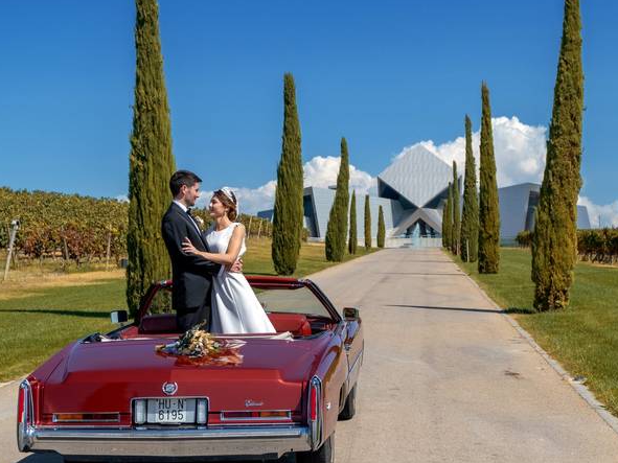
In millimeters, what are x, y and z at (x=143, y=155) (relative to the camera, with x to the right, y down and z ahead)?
(-3406, -1571, 17509)

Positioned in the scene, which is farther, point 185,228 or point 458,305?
point 458,305

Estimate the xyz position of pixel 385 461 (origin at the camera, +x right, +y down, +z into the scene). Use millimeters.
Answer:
(538, 1622, 5880)

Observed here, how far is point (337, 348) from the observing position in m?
5.71

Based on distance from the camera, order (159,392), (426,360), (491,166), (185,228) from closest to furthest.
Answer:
1. (159,392)
2. (185,228)
3. (426,360)
4. (491,166)

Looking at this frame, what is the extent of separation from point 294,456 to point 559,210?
13.5 meters

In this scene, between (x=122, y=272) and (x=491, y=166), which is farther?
(x=122, y=272)

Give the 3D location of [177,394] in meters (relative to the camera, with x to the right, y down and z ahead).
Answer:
(-0.73, 0.91, 4.68)

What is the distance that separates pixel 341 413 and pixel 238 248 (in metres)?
2.07

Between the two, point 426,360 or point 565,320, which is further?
point 565,320

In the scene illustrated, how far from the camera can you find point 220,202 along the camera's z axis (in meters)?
6.25

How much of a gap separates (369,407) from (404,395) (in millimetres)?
718

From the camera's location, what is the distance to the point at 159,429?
4.66 m

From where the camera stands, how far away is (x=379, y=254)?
75533mm

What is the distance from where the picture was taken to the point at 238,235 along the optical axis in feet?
19.9

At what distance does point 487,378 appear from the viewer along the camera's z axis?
9.63m

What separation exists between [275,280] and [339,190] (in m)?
48.2

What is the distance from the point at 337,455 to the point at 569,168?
13527 millimetres

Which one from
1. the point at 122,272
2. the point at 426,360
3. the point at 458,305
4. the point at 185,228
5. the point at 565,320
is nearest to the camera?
the point at 185,228

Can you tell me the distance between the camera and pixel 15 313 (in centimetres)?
1880

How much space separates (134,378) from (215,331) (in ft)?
4.73

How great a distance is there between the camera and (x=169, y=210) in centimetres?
627

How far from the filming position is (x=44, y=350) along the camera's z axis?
1231 cm
